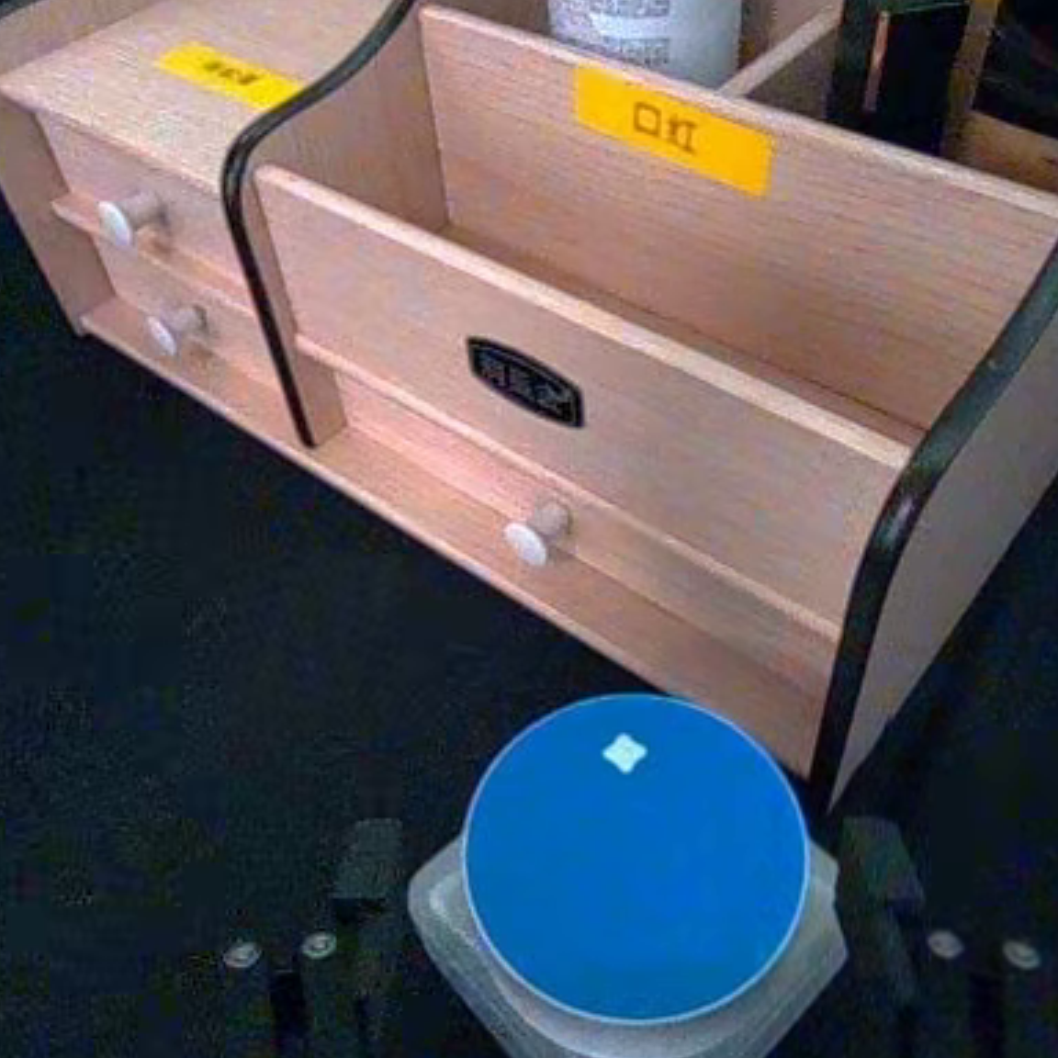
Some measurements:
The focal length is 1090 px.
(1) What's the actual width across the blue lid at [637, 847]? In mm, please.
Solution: 52 millimetres.
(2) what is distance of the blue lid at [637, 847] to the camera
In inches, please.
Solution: 6.4 inches.
